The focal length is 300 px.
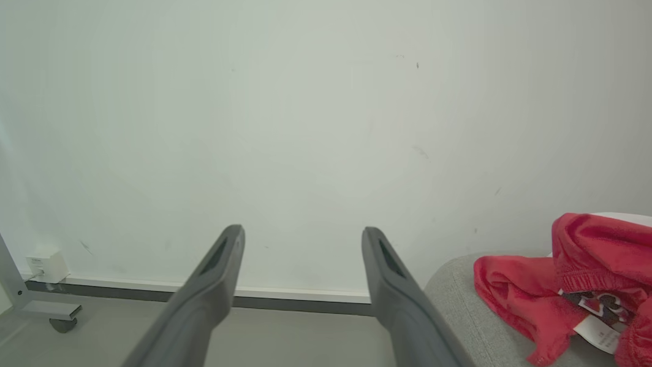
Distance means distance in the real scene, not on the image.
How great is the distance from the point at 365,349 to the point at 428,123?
51.6 cm

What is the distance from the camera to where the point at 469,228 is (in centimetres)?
66.2

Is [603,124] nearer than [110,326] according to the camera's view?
Yes

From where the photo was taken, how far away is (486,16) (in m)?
0.541

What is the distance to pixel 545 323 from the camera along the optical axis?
255 mm

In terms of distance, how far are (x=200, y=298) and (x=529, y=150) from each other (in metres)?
0.681

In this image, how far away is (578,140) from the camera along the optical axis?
23.01 inches

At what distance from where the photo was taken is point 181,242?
74.7 cm

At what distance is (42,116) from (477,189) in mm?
1009

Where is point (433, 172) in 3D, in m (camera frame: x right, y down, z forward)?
(0.218, -0.022, 0.632)

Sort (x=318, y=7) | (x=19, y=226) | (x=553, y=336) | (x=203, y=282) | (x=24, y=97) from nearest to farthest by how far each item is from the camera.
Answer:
(x=203, y=282)
(x=553, y=336)
(x=318, y=7)
(x=24, y=97)
(x=19, y=226)

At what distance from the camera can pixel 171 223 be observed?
2.399 ft

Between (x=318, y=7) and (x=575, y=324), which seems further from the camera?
(x=318, y=7)

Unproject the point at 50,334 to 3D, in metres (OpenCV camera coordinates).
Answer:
(-0.740, 0.399, 0.691)

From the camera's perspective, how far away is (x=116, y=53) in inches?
24.34

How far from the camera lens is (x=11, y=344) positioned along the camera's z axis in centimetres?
65.1

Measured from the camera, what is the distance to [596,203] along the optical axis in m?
0.616

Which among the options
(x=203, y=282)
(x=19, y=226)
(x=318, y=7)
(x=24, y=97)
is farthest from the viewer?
(x=19, y=226)

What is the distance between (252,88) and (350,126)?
21.2cm

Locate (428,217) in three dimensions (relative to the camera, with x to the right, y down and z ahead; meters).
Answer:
(0.221, 0.076, 0.664)

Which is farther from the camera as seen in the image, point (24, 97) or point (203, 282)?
point (24, 97)

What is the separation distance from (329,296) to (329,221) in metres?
0.210

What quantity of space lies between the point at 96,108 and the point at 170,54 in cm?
23.1
